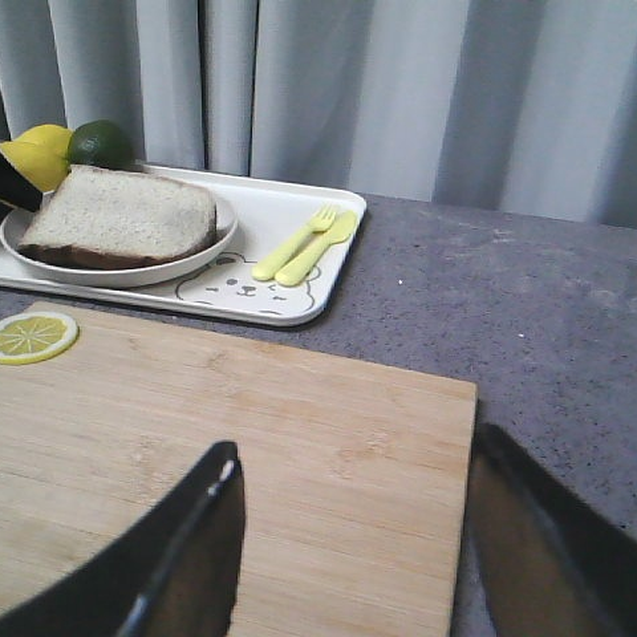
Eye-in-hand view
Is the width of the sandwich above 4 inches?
Yes.

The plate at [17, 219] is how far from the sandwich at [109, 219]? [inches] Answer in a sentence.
The estimated distance from the plate at [17, 219] to the sandwich at [109, 219] is 3.7 inches.

